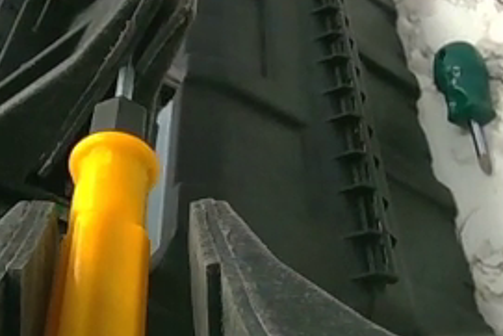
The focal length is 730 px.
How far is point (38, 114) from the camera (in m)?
0.20
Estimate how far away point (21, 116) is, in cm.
19.8
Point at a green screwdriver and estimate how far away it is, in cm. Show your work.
Pixel: (464, 88)
Edge pixels: (448, 43), (489, 150)
Span in the image = √((489 - 448)² + (150 - 43)²) = 115 px
Physical span ≈ 7.8 cm
Depth = focal length · physical span / span in the image = 730 · 7.8 / 115 = 49.5 cm
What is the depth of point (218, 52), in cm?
43.2
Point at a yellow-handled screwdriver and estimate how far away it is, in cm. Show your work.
Pixel: (93, 323)
Edge pixels: (55, 291), (146, 299)
Span in the image = √((146 - 55)² + (299 - 291)²) = 91 px
Physical span ≈ 1.5 cm
Depth = focal length · physical span / span in the image = 730 · 1.5 / 91 = 12.0 cm
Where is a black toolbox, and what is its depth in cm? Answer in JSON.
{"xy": [299, 103], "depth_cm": 42.4}
